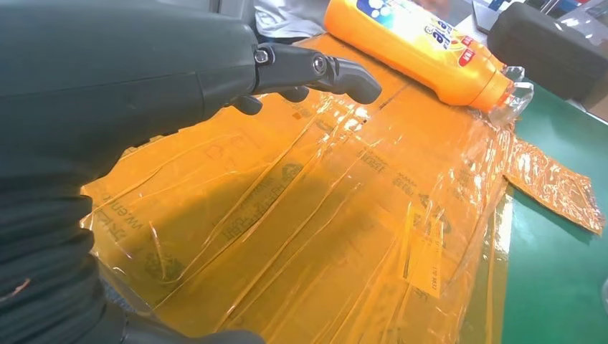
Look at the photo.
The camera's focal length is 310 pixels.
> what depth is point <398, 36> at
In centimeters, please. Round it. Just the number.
41
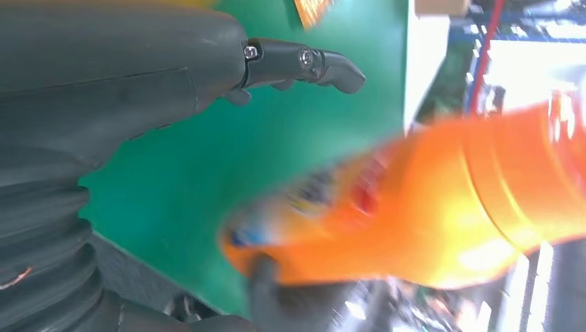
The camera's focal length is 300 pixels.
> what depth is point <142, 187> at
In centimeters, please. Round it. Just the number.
27
